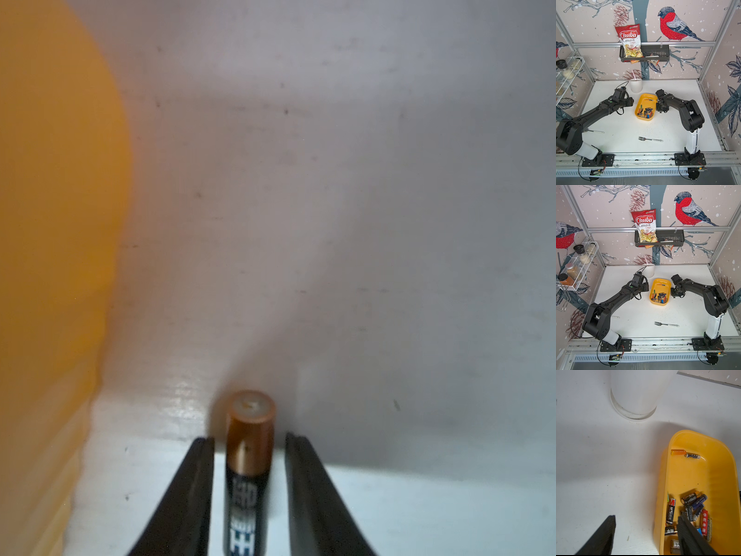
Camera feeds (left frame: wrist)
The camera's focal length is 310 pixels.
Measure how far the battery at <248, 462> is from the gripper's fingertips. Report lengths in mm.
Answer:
12
